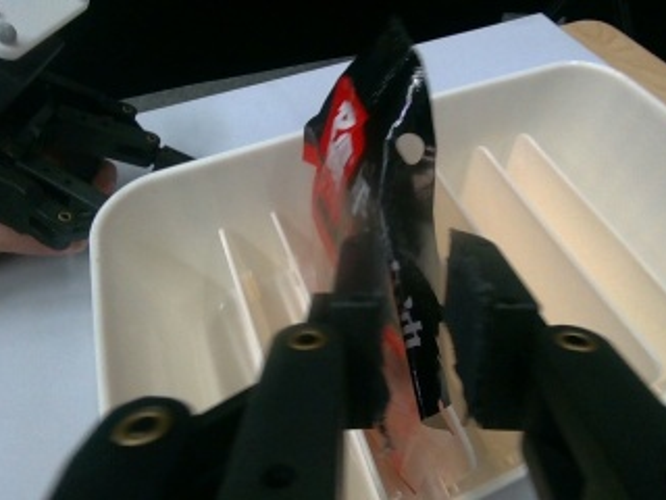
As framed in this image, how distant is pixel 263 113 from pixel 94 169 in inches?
5.03

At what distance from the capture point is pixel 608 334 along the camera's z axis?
0.568 feet

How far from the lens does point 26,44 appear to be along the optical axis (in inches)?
6.88

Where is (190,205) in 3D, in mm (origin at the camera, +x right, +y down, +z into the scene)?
(-58, -19, 192)

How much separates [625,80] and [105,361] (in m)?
0.24

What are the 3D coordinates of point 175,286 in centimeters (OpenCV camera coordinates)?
(-7.1, 1.7, 21.2)

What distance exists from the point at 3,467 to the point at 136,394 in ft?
0.38

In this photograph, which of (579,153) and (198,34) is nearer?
(579,153)

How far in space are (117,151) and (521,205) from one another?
214 millimetres

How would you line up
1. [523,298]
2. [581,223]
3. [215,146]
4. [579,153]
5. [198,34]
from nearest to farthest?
[523,298] < [581,223] < [579,153] < [215,146] < [198,34]

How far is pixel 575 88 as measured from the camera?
0.691ft

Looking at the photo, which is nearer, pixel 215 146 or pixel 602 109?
pixel 602 109

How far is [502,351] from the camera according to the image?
0.245ft

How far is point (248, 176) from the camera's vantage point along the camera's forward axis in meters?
0.19

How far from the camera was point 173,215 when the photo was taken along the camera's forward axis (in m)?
0.19

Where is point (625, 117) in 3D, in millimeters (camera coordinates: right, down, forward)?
(137, -62, 200)

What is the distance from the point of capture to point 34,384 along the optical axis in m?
0.23

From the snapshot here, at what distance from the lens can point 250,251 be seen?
0.22m

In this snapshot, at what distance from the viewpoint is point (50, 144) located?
242 millimetres

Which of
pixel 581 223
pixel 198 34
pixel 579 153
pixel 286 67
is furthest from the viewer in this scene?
pixel 286 67

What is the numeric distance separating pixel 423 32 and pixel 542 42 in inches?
39.79

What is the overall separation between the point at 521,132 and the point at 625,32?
1.29 m
